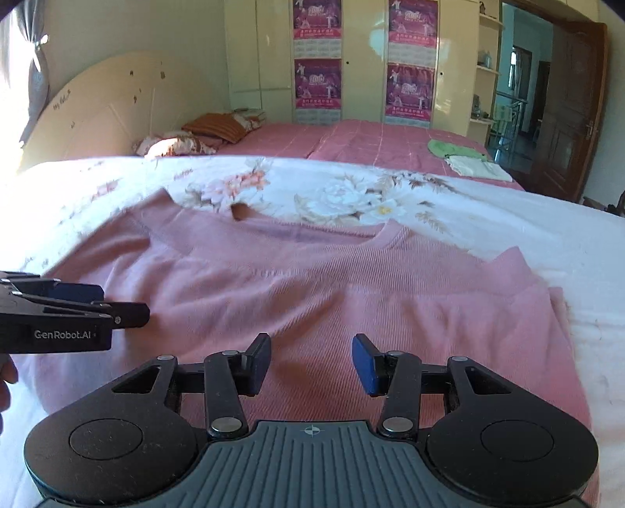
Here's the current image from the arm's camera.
Guess how far the point at (285, 295) is from the lens. No need to be exact. Spell it out.

twenty-one centimetres

Compare the point at (218, 90) with the point at (374, 152): which one is closer to the camera?

the point at (374, 152)

Please tell me the depth of the point at (349, 82) as seen from the camera. No need to be exact. Spell it out.

one hundred ninety-nine centimetres

quick q: the point at (160, 140) under 70 centimetres from the cam? Yes or no?

no

Distance from the point at (154, 313) to the point at (69, 204)? No need to be exact. Spell it out.

forty-three centimetres

What distance is there between the point at (374, 152) and the point at (285, 295)? No need to be exact. Spell it out.

one hundred sixteen centimetres

depth from camera for the point at (69, 204)
No need to be exact. Spell it out.

forty centimetres

Give me the range from the camera to the point at (154, 313). No need to be exact. Spell it out.

twenty centimetres

